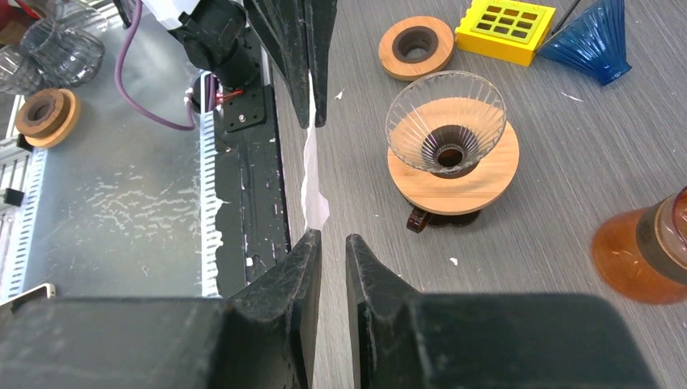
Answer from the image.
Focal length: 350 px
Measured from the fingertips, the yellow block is 41.7 cm away.
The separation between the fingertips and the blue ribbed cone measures 39.3 cm.
